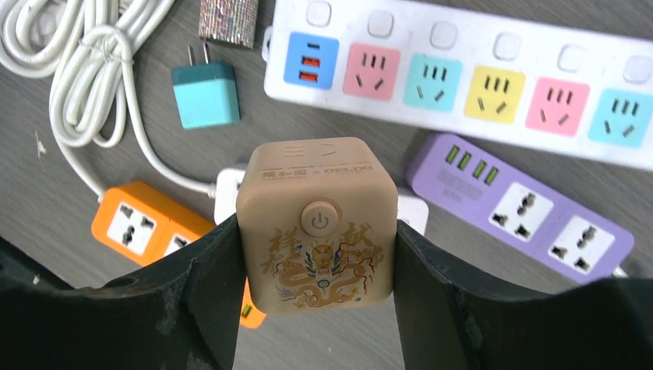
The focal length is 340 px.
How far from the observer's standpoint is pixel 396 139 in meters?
0.264

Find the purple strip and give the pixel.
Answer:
[525, 207]

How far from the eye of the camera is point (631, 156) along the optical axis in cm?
22.2

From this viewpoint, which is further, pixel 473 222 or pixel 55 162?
pixel 55 162

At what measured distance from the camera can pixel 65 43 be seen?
25.0 cm

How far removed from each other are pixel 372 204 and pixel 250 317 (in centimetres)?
20.1

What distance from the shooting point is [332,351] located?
0.304 metres

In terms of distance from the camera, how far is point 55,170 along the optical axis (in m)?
0.296

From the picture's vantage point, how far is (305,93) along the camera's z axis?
23.5cm

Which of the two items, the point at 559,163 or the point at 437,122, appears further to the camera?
the point at 559,163

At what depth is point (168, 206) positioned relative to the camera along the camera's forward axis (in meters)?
0.277

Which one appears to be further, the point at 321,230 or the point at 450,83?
the point at 450,83

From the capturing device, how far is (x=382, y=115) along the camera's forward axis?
23.3cm

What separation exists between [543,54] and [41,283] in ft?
1.515

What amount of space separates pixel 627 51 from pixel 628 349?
0.852ft

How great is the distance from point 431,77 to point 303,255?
0.538ft

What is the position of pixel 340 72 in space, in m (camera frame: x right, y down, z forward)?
(0.009, -0.077, 0.230)

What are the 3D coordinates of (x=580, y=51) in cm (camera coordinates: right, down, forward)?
(16.3, -8.6, 21.3)
